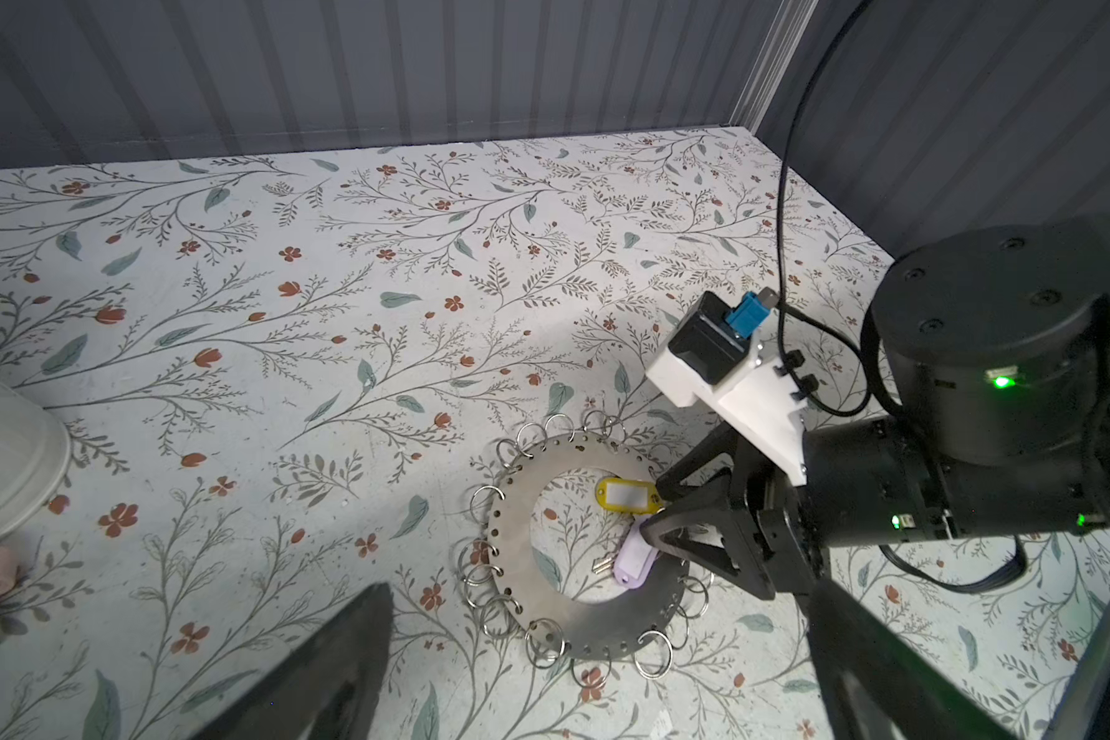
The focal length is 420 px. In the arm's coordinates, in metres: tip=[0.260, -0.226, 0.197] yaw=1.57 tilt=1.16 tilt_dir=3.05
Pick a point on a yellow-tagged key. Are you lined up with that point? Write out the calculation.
Yellow-tagged key: at (629, 497)
Where the gripper would land if lowered vertically: (523, 685)
Offset right in the image ≈ 0.064 m
Offset up in the image ≈ 0.104 m
Image right, in the arm's axes = (cos(yaw), sin(yaw)) = (cos(1.57), sin(1.57)) = (0.001, 1.000)
Image up, in the arm's axes = (-sin(yaw), cos(yaw)) = (-1.000, 0.001)
Move = offset right × image right + offset up × image up = 0.064 × (0.001, 1.000) + 0.104 × (-1.000, 0.001) = (-0.104, 0.064) m
New position = tip + move = (0.260, -0.226) + (-0.104, 0.064) = (0.156, -0.162) m
Length of the move = √((-0.104)² + 0.064²) = 0.122 m
Lined up (within 0.02 m)? 0.122 ≥ 0.02, so no
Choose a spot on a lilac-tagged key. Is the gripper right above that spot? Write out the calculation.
Lilac-tagged key: at (637, 554)
Where the gripper would land if lowered vertically: (523, 685)
Offset right in the image ≈ 0.069 m
Offset up in the image ≈ 0.068 m
Image right, in the arm's axes = (cos(yaw), sin(yaw)) = (cos(1.57), sin(1.57)) = (0.001, 1.000)
Image up, in the arm's axes = (-sin(yaw), cos(yaw)) = (-1.000, 0.001)
Move = offset right × image right + offset up × image up = 0.069 × (0.001, 1.000) + 0.068 × (-1.000, 0.001) = (-0.068, 0.069) m
New position = tip + move = (0.260, -0.226) + (-0.068, 0.069) = (0.192, -0.157) m
Length of the move = √((-0.068)² + 0.069²) = 0.097 m
Lined up (within 0.02 m)? 0.097 ≥ 0.02, so no
